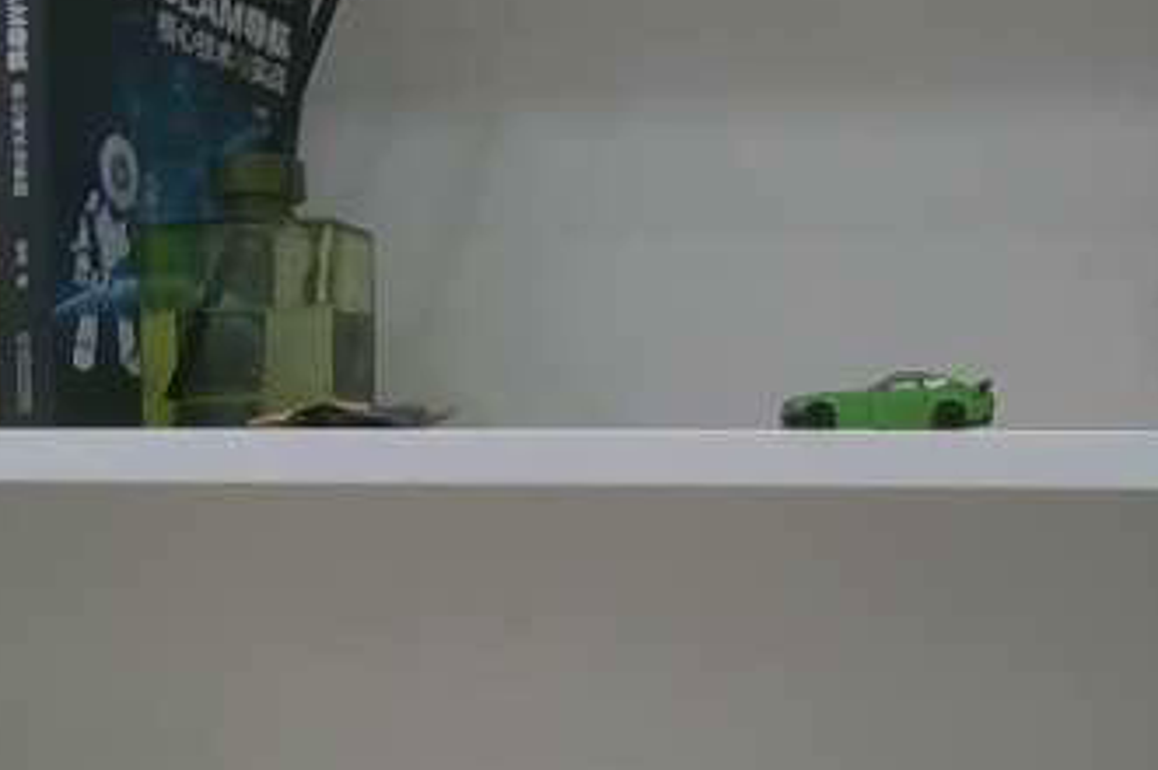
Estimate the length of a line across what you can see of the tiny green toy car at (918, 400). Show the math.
Physical size ≈ 7.9 cm
Opposite edges: (788, 400), (995, 400)
Size in pixels = 995 − 788 = 207 px
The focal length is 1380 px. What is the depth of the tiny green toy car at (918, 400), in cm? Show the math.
Distance from the camera = focal length × physical size ÷ size in pixels = 1380 × 7.9 ÷ 207 = 52.7 cm
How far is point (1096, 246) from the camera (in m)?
0.66
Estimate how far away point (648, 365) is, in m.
0.68
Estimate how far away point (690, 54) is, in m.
0.67
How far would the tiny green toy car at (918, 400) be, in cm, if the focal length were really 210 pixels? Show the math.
Distance from the camera = focal length × physical size ÷ size in pixels = 210 × 7.9 ÷ 207 = 8.0 cm
